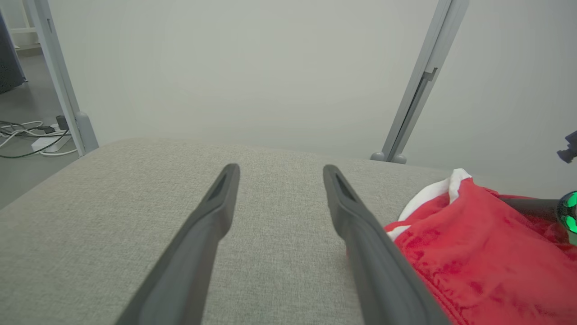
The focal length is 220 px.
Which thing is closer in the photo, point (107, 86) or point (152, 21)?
point (152, 21)

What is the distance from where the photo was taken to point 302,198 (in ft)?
0.901

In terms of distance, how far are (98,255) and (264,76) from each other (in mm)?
522

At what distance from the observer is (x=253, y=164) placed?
33.8cm

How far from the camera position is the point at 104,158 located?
1.060 ft

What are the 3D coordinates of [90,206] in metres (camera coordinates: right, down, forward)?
(-0.216, 0.056, 0.232)

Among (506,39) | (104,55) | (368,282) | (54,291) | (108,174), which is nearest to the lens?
(368,282)

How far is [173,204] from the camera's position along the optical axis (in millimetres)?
245

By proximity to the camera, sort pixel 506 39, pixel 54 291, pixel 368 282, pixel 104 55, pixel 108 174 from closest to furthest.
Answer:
pixel 368 282 → pixel 54 291 → pixel 108 174 → pixel 506 39 → pixel 104 55

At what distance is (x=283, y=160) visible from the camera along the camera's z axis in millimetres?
359

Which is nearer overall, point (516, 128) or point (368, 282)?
point (368, 282)

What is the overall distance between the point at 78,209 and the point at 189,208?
0.118 meters

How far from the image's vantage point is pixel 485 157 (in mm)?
673

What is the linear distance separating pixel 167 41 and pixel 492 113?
909 mm

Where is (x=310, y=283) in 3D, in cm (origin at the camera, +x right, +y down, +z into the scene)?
(1.9, 10.7, 18.3)

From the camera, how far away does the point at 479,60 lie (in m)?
0.536

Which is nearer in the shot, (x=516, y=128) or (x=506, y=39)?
(x=506, y=39)

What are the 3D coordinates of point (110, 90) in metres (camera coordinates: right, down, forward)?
(-0.540, -0.199, 0.651)

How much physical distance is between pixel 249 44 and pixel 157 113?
0.366 m

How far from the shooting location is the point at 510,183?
0.383 m

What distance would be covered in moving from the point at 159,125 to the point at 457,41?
0.865 metres

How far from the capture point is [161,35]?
1.839 ft

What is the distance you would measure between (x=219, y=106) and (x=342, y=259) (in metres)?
0.568
